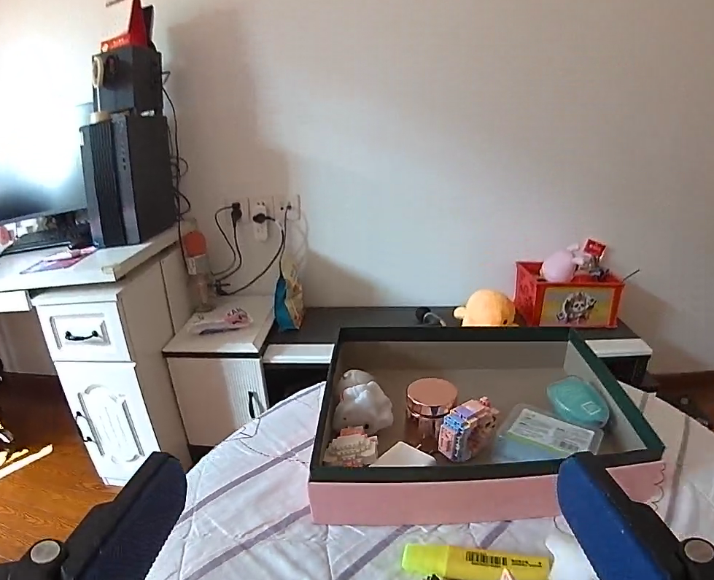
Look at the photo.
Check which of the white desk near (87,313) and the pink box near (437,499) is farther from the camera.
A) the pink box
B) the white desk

B) the white desk

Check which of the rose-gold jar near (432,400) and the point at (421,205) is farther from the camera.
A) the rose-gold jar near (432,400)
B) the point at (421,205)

B) the point at (421,205)

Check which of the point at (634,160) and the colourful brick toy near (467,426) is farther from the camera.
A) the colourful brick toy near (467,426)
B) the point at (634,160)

B) the point at (634,160)

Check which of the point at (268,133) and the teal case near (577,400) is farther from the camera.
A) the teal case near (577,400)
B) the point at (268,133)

B) the point at (268,133)

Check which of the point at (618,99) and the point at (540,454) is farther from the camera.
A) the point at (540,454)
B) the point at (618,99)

B) the point at (618,99)

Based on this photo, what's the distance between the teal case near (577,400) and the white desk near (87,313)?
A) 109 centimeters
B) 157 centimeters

A) 109 centimeters

